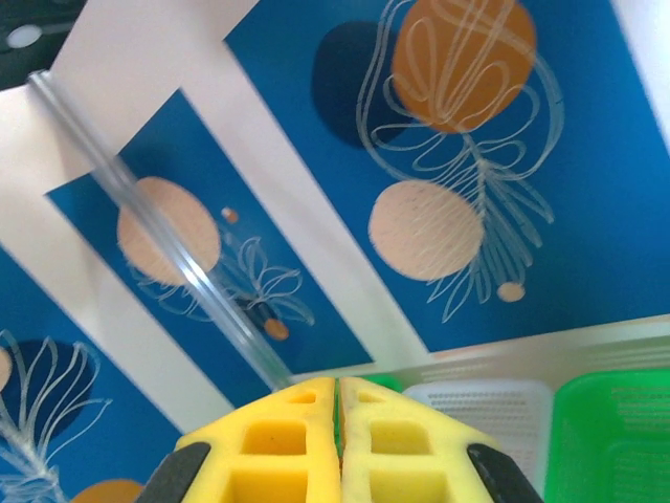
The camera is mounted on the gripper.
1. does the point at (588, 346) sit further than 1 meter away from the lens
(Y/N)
N
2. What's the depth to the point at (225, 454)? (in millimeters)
The camera is 62 millimeters from the point at (225, 454).
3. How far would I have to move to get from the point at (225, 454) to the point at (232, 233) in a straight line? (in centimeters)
The distance is about 76.2 centimeters.
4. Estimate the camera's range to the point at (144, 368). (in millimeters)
Roughly 778 millimeters.
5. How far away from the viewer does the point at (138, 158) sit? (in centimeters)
The point at (138, 158) sits about 79.9 centimeters away.
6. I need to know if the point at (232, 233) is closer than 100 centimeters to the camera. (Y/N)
Y
